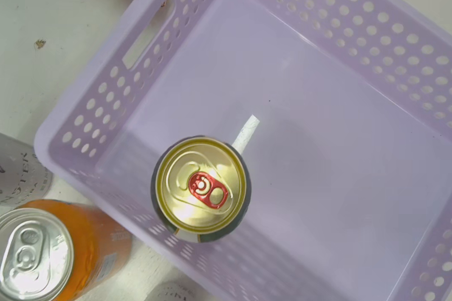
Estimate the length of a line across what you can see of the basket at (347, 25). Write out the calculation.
True span ≈ 25.3 cm
Opposite edges: (219, 297), (430, 21)
Span in pixels = √((430 − 219)² + (297 − 21)²) = 347 px
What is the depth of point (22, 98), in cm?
28.4
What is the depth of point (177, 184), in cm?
17.6
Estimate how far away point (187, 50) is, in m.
0.299
